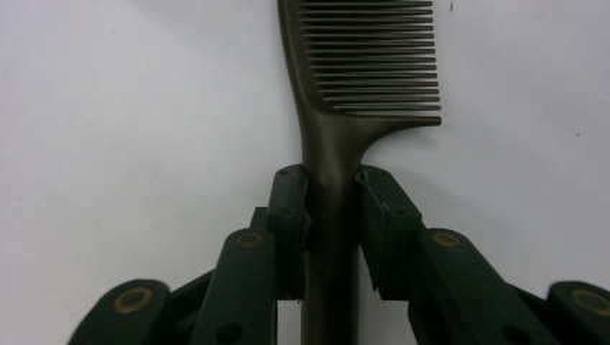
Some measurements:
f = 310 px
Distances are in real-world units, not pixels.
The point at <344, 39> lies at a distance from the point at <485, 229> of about 8.1 centimetres.
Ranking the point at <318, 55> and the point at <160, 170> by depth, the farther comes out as the point at <160, 170>.
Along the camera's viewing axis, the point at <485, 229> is 11.0 centimetres out.
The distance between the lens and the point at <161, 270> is 11.5 centimetres.
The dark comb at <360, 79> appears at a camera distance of 8.4 centimetres.
